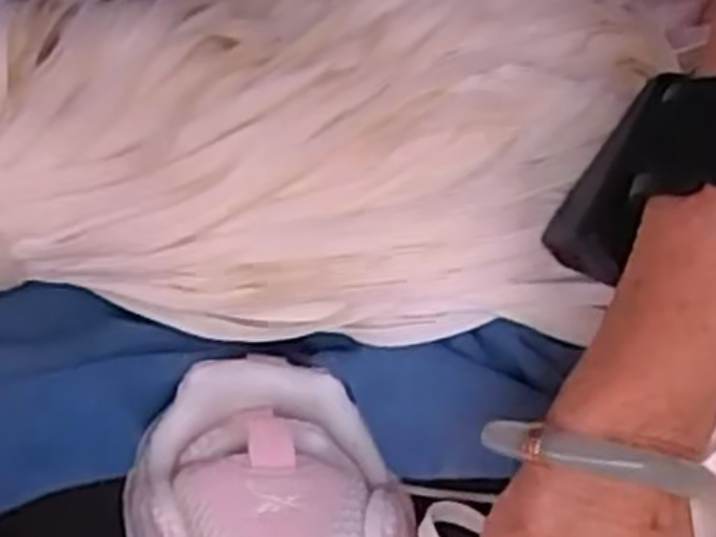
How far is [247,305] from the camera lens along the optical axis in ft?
1.264

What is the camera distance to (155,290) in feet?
1.266

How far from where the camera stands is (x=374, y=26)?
0.381 metres

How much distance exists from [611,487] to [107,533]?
181 mm

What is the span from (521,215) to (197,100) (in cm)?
11.4

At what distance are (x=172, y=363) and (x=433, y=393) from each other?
0.098 meters

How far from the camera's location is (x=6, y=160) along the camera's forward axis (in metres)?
0.335

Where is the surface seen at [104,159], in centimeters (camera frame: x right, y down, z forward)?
(-7.8, -3.4, 34.4)

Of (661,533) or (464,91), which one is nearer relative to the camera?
(661,533)

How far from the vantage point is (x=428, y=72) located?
37.5 centimetres

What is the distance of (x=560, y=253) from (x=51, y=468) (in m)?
0.182

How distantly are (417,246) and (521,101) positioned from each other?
6.2 cm

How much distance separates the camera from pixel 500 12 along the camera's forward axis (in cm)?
38.8

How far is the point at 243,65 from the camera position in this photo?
0.373 meters

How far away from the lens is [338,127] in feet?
1.216

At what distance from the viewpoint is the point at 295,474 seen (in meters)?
0.368

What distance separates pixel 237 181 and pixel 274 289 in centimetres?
4.1

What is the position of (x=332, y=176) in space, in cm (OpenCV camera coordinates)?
(-0.8, -3.1, 36.9)

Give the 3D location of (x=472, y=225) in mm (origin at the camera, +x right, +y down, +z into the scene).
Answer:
(39, -14, 365)
